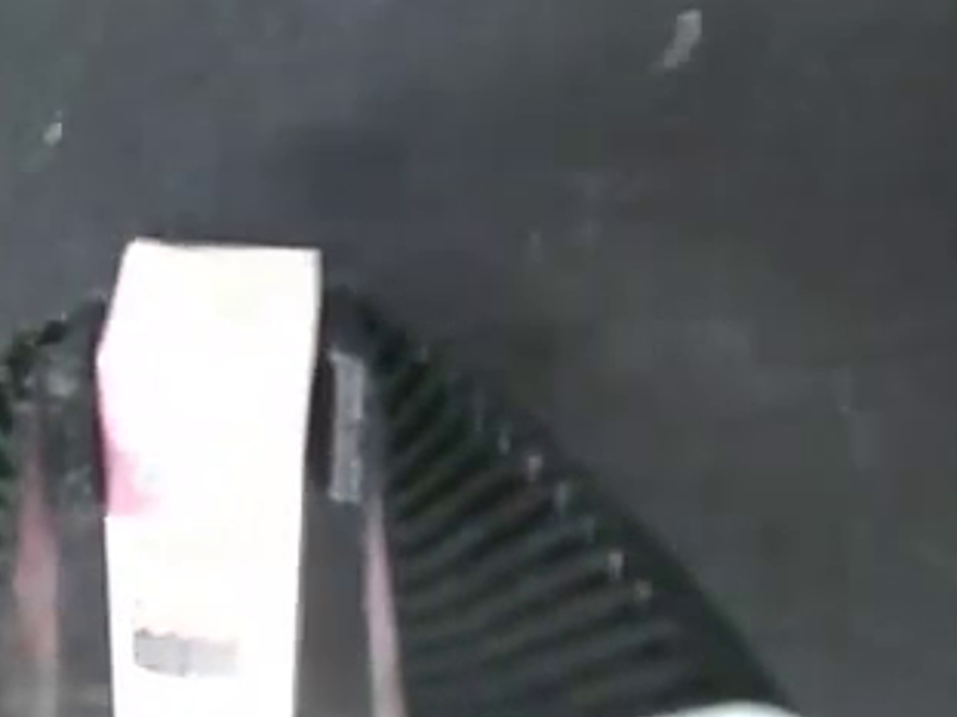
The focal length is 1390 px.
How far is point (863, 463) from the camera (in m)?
0.147
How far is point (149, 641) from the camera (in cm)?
13.4
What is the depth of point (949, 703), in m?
0.165
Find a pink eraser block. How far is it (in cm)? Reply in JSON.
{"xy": [207, 355], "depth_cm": 12.0}
